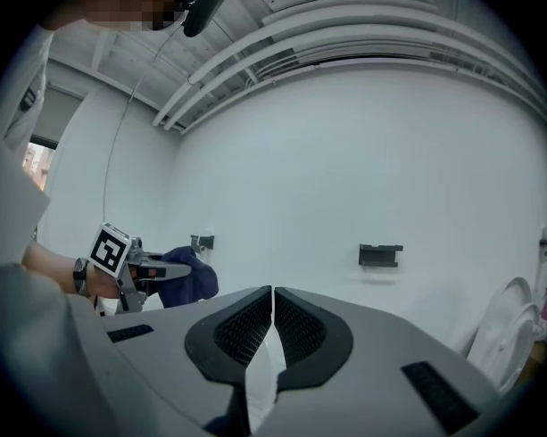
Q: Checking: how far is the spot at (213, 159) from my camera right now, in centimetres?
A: 115.3
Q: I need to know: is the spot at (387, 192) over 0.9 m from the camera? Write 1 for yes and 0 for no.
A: 0
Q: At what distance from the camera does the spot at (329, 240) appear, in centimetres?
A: 62.1
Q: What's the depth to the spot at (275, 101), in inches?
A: 37.8
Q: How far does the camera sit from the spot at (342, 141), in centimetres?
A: 66.8
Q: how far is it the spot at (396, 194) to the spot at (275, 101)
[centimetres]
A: 115.8
